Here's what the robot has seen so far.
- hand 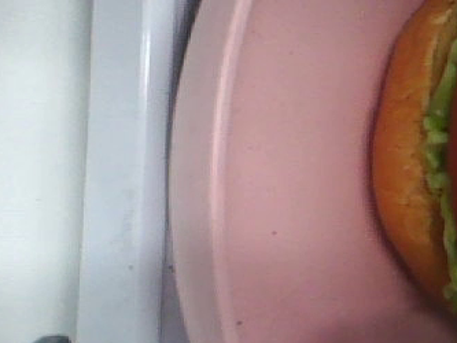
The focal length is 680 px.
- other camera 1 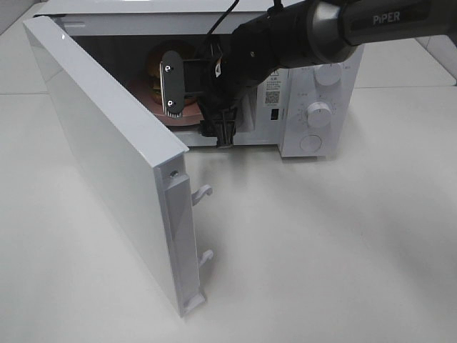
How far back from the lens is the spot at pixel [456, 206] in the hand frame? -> 15.5 cm.
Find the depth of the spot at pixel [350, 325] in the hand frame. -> 17.8 cm.
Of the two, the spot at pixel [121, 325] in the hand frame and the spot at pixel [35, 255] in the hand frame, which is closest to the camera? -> The spot at pixel [121, 325] in the hand frame.
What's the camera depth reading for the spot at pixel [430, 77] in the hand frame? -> 16.4 cm.
